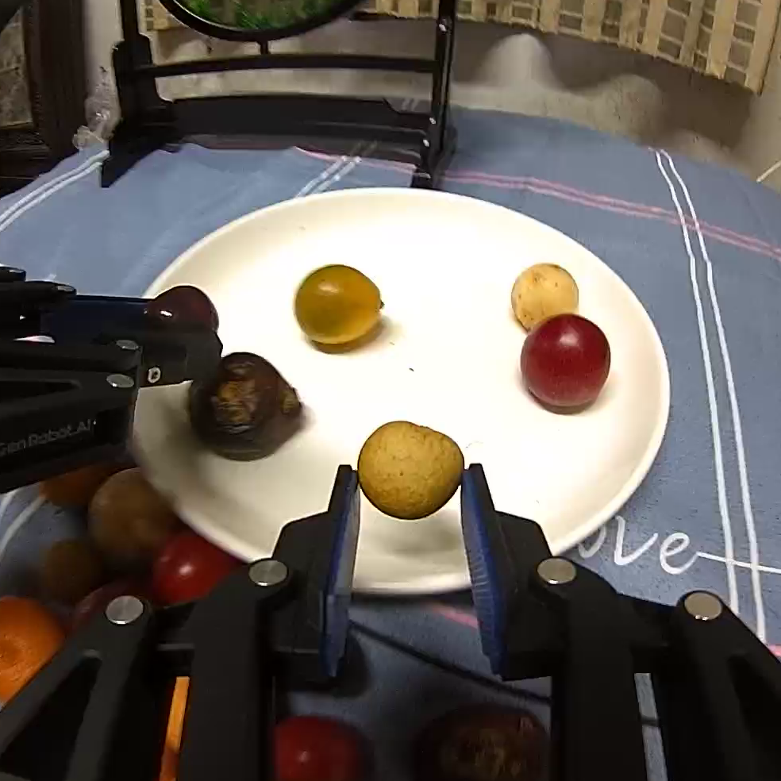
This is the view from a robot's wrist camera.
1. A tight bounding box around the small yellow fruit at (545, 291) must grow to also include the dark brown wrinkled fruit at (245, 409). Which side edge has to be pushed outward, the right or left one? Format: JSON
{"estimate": "left"}
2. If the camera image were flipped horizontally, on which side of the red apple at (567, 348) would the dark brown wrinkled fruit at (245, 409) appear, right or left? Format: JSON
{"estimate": "right"}
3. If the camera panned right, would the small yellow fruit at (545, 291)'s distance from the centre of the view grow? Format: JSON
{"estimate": "no"}
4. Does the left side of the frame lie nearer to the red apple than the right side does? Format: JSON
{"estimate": "no"}
